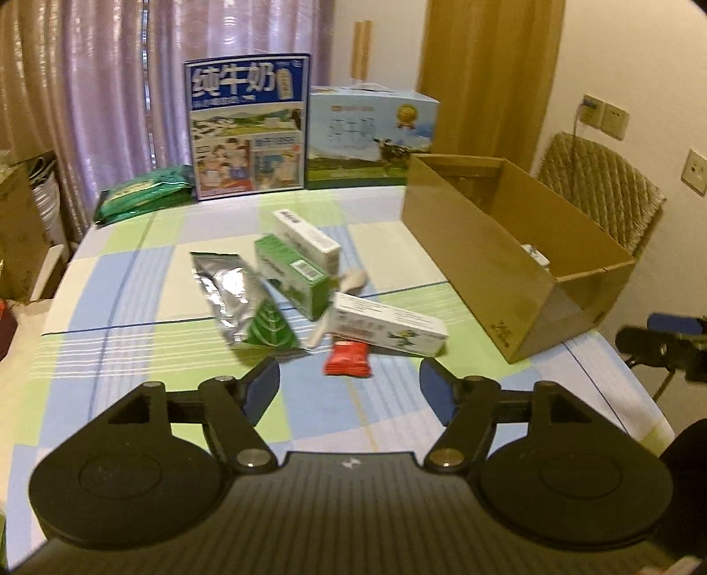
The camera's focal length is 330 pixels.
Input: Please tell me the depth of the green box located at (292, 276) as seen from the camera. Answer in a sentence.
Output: In this image, the depth of the green box located at (292, 276) is roughly 374 mm.
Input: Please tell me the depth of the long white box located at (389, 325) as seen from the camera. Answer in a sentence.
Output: In this image, the depth of the long white box located at (389, 325) is roughly 328 mm.
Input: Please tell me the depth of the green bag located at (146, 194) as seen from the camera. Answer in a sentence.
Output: In this image, the depth of the green bag located at (146, 194) is roughly 525 mm.
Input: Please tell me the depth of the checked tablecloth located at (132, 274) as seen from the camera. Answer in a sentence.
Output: In this image, the depth of the checked tablecloth located at (132, 274) is roughly 417 mm.
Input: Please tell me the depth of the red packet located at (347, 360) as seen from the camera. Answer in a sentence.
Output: In this image, the depth of the red packet located at (347, 360) is roughly 330 mm.
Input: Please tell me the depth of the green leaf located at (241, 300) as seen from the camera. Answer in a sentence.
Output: In this image, the depth of the green leaf located at (241, 300) is roughly 348 mm.
